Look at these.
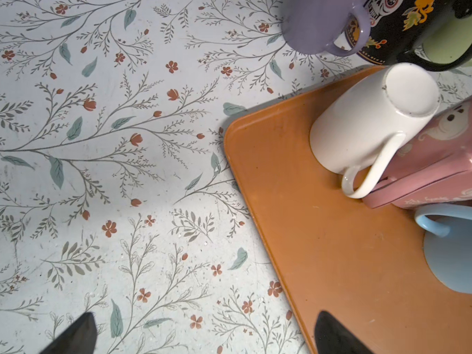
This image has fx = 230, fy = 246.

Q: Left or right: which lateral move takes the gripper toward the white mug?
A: right
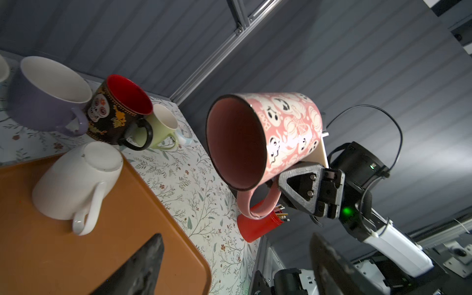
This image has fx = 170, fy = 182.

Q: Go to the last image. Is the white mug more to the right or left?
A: left
